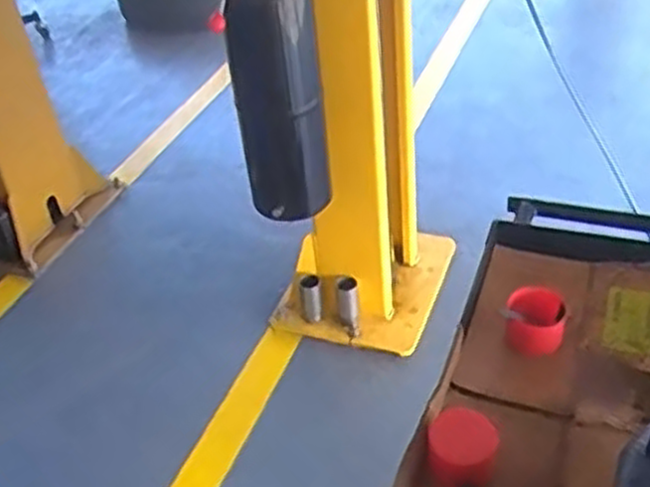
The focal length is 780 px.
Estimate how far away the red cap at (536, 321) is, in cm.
87.7
